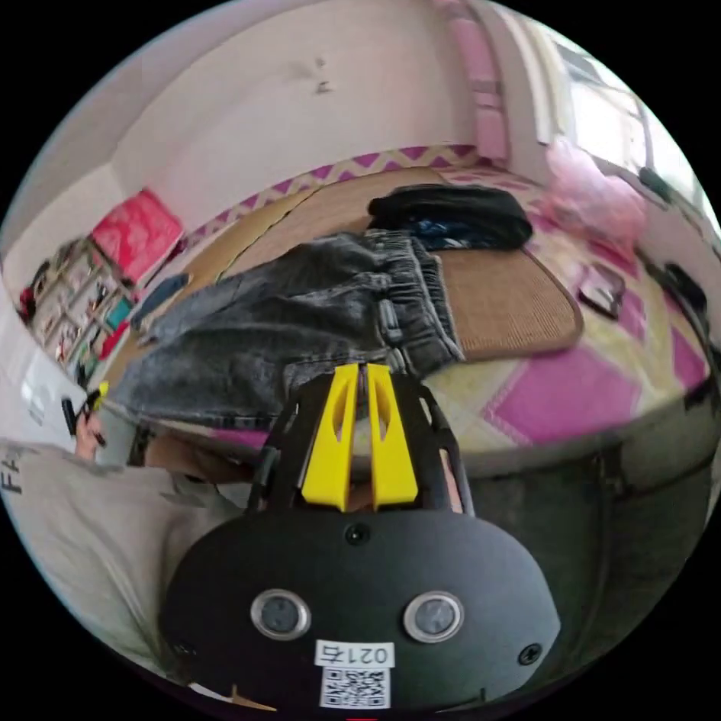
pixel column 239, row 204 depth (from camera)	1.9 m
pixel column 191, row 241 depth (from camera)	2.2 m
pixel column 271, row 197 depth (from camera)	1.8 m
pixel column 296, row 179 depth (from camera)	1.7 m
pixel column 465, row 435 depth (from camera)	0.3 m
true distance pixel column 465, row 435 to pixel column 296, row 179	2.5 m
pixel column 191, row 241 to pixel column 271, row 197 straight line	1.4 m
